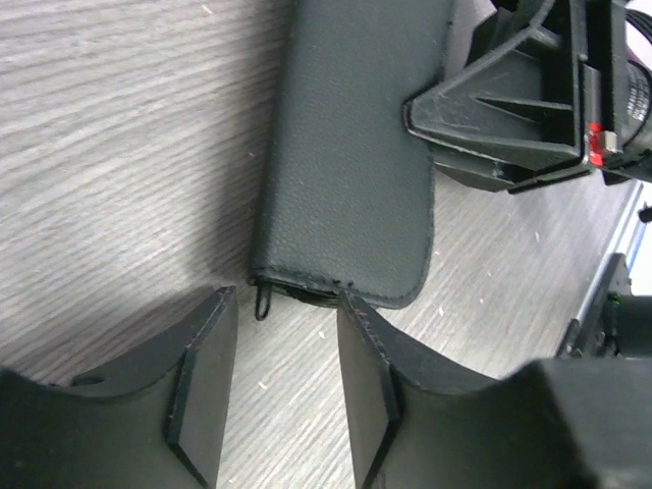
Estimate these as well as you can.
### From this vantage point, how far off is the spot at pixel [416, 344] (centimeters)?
roughly 9.7 centimeters

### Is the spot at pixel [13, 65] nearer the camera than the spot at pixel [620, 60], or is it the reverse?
the spot at pixel [13, 65]

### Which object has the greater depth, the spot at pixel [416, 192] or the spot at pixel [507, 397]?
the spot at pixel [416, 192]

